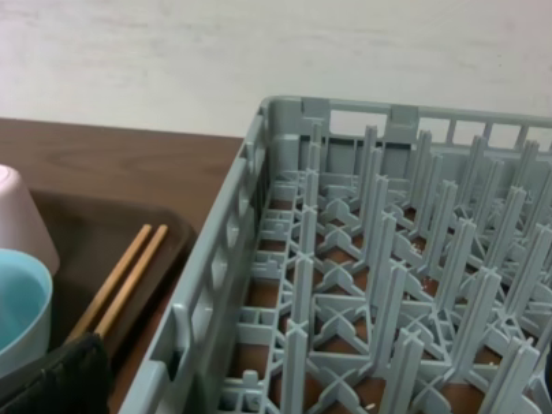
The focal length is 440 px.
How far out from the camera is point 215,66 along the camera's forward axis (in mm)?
573

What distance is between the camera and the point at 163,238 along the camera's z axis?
16.04 inches

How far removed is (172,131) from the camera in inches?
24.76

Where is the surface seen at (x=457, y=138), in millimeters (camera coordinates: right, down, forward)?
(218, -82, 515)

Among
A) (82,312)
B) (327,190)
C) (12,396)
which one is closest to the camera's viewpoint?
(12,396)

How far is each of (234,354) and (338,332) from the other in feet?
0.233

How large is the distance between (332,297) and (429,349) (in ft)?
0.247

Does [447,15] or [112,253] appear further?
[447,15]

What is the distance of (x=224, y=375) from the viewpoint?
27.0 centimetres

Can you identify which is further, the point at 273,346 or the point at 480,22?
the point at 480,22

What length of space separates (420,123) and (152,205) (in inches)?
12.23

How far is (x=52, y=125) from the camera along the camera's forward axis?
0.643 metres

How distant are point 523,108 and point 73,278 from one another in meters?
0.537

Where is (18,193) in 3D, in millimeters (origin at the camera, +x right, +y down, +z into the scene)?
(-181, -10, 331)

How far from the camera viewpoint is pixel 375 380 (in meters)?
0.277

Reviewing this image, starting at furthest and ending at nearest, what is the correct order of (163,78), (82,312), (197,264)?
(163,78) → (82,312) → (197,264)

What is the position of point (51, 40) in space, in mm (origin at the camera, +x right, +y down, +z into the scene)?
(-282, -211, 588)

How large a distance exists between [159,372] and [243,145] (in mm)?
211

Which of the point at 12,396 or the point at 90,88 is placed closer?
the point at 12,396

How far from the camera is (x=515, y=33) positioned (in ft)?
1.621

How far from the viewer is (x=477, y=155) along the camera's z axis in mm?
430

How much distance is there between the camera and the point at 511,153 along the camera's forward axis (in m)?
0.444

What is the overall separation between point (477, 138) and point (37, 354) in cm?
40.2
